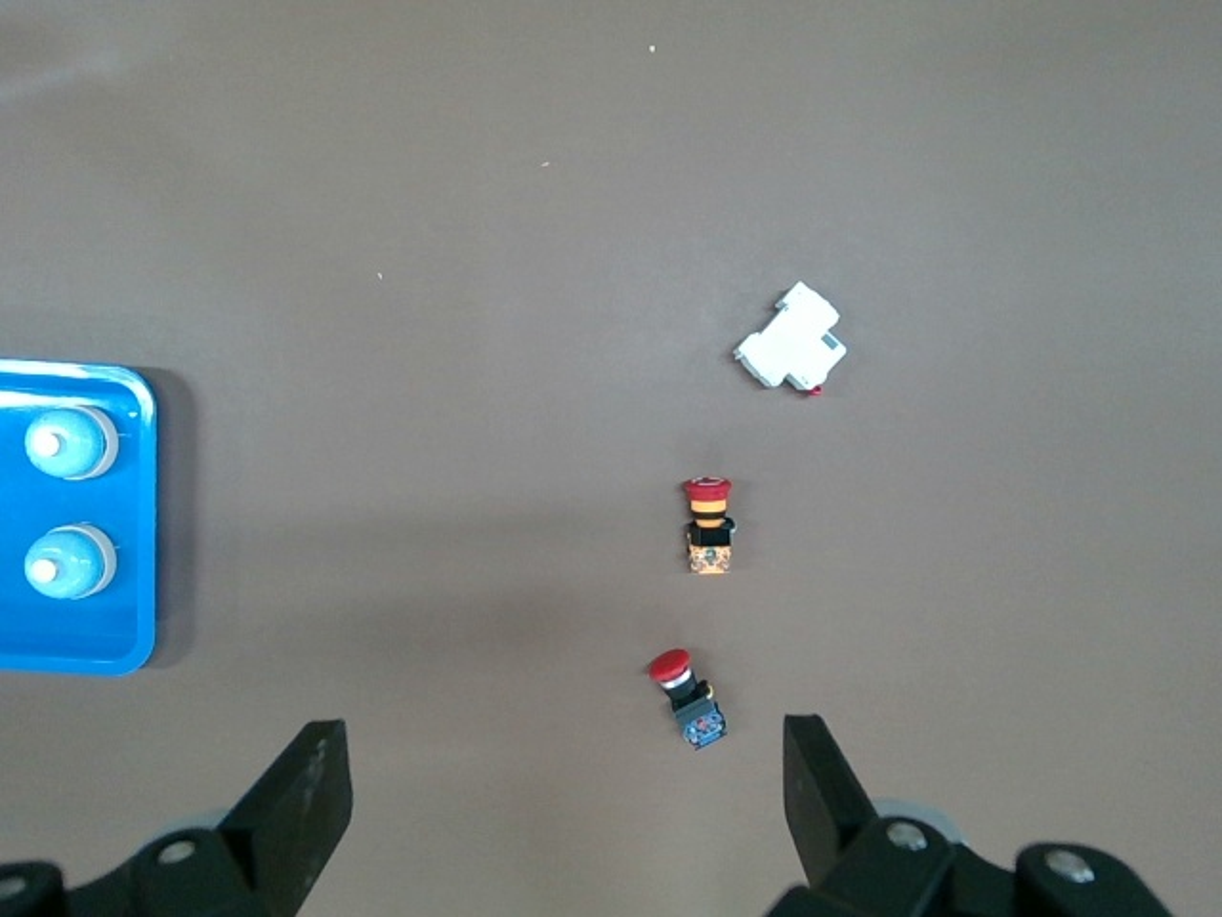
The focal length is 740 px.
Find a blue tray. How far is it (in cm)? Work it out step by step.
Pixel: (104, 631)
Edges: (78, 365), (78, 673)
Apparent size = 673 - 365 = 308 px
Physical size ≈ 26.6 cm
Distance = focal length × physical size / apparent size = 740 × 26.6 / 308 = 63.9 cm
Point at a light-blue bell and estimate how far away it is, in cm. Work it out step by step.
Pixel: (69, 440)
Edges: (71, 407), (71, 480)
Apparent size = 480 - 407 = 73 px
Physical size ≈ 6.1 cm
Distance = focal length × physical size / apparent size = 740 × 6.1 / 73 = 61.8 cm
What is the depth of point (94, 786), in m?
0.668
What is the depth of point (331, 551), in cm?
64.3
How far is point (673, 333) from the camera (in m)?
0.622
